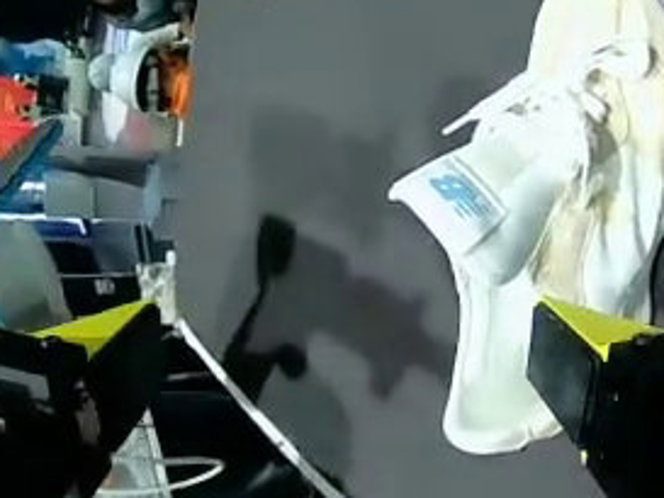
distance the shoe at x=592, y=163 to the point at x=69, y=66 - 710.3cm
the shoe at x=592, y=163 observed depth - 21.2cm
the point at x=234, y=324 z distance from camera - 80.5cm
distance from camera to the point at x=412, y=129 - 44.2cm
